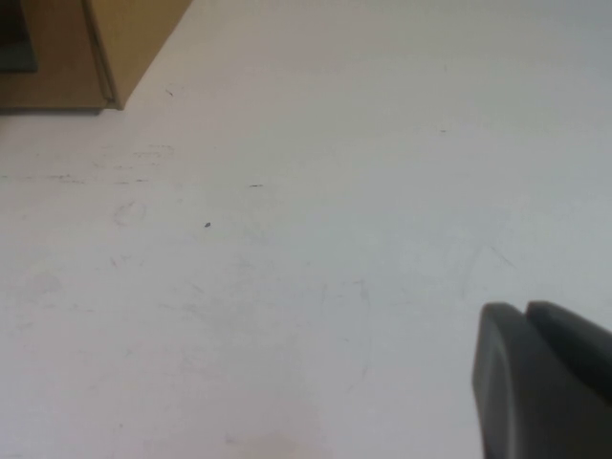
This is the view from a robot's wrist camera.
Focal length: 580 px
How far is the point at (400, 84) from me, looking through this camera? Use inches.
roughly 13.7 in
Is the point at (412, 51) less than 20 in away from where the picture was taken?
yes
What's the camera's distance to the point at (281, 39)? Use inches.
roughly 15.9 in
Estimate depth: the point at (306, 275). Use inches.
roughly 8.8 in
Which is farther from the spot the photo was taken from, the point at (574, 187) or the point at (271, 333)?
the point at (574, 187)
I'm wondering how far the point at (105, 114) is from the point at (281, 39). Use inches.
roughly 5.6 in
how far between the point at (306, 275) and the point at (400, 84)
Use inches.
roughly 6.9 in
